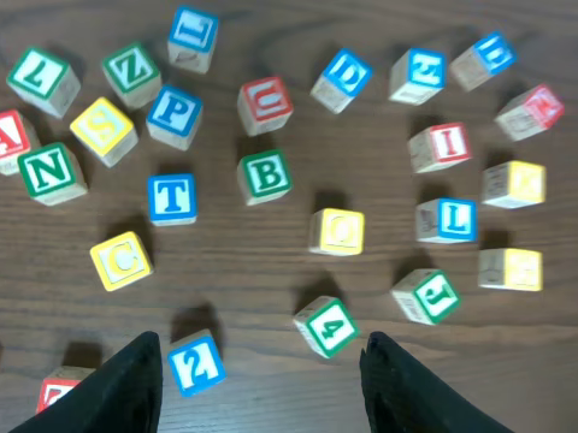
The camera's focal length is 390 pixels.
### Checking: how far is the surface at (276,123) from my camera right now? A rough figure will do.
The depth is 11 in.

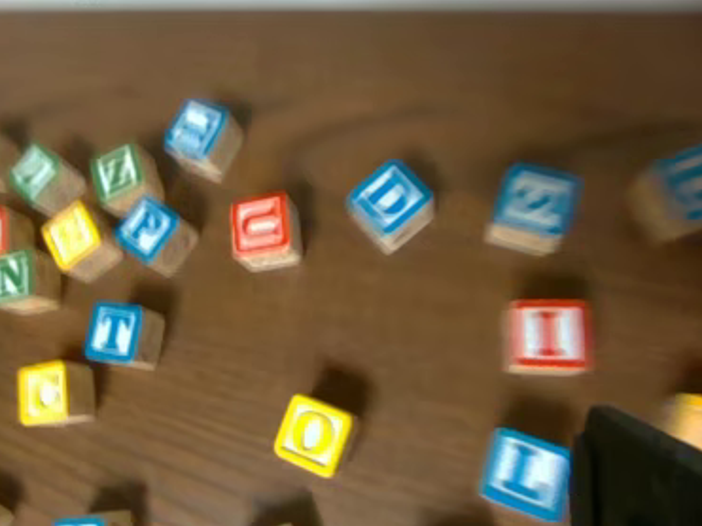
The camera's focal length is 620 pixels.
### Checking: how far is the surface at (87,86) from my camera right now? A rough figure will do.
The depth is 16 in.

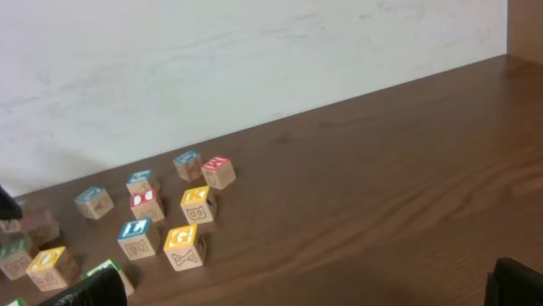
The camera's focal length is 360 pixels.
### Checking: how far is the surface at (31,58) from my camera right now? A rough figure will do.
The depth is 21 in.

